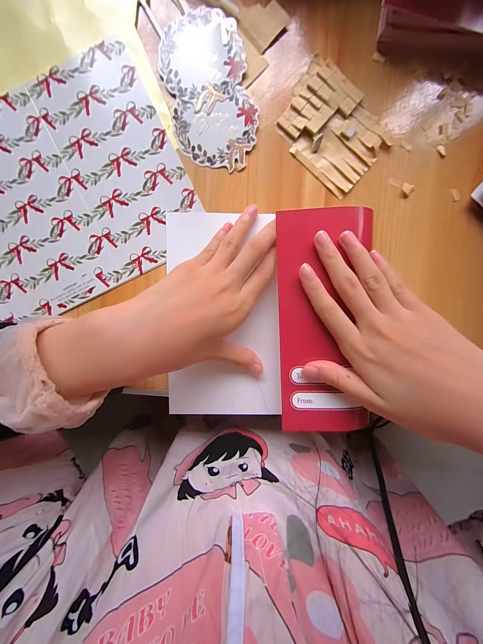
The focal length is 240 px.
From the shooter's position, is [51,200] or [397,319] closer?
[397,319]

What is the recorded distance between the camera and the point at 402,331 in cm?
15.2

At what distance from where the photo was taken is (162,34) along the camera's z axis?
187mm

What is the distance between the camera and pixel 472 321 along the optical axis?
0.675 feet

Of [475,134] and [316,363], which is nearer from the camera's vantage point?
[316,363]

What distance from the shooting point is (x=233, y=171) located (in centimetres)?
19.8

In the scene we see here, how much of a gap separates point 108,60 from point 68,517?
1.167 feet

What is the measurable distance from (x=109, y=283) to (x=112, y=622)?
0.674 ft

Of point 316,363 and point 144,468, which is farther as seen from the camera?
point 144,468

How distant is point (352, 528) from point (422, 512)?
4.30 inches

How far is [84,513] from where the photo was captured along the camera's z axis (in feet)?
0.607

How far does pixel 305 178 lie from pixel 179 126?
0.366 feet

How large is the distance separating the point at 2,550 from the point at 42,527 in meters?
0.022

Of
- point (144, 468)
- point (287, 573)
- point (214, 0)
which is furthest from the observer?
point (144, 468)

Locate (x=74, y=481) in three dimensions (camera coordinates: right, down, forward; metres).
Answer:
(-0.148, 0.142, 0.211)

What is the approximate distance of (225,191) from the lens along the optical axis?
0.653 ft

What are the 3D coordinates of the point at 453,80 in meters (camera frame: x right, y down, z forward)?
(0.174, -0.198, 0.194)

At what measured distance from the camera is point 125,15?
18.6 cm

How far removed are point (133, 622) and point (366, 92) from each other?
381 mm

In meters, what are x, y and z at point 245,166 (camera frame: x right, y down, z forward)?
(0.003, -0.130, 0.197)

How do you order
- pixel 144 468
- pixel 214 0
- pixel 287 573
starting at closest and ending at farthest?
pixel 287 573 < pixel 214 0 < pixel 144 468

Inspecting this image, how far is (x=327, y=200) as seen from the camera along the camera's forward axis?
200 millimetres

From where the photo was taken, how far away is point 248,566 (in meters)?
0.129
